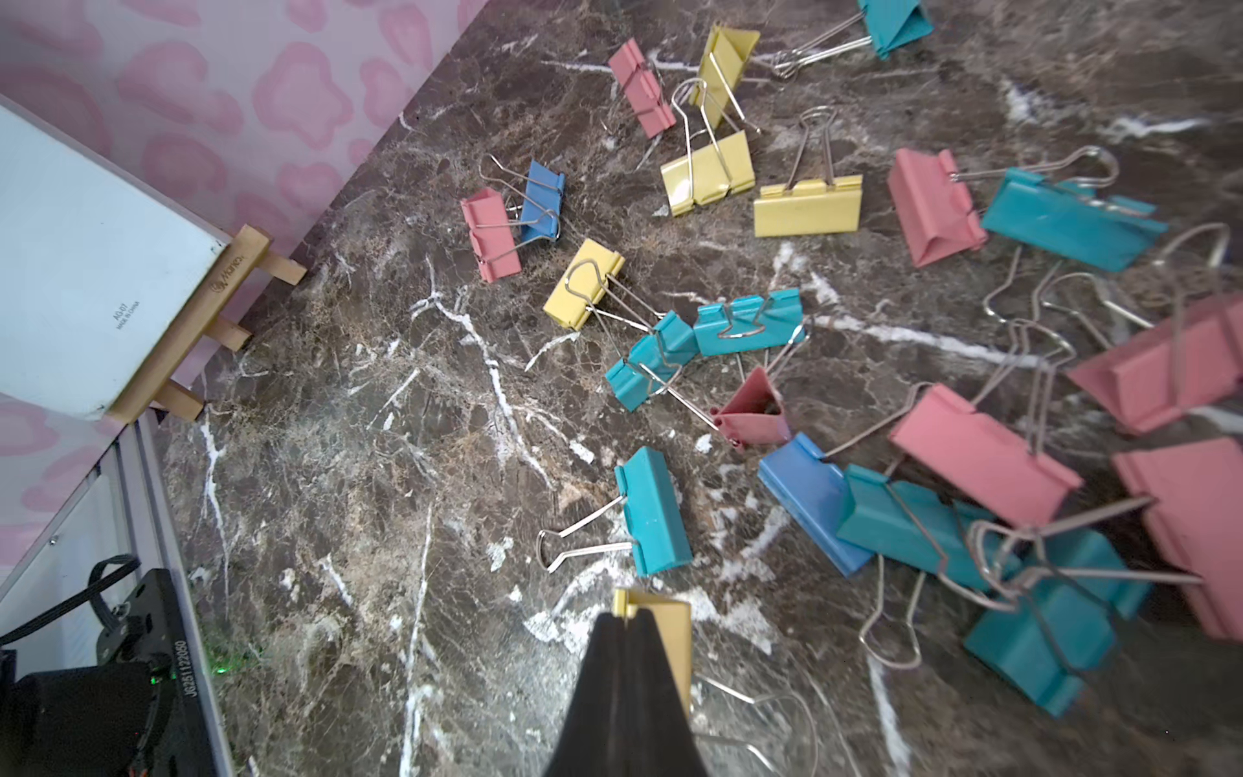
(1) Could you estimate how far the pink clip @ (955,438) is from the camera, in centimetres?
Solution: roughly 15.7 centimetres
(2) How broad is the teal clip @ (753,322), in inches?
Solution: roughly 1.1 inches
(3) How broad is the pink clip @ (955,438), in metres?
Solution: roughly 0.027 metres
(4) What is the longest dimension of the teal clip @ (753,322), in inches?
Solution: roughly 2.0 inches
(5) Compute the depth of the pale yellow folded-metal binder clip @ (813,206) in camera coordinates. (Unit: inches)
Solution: roughly 8.7 inches
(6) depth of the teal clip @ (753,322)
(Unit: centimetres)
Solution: roughly 21.3 centimetres
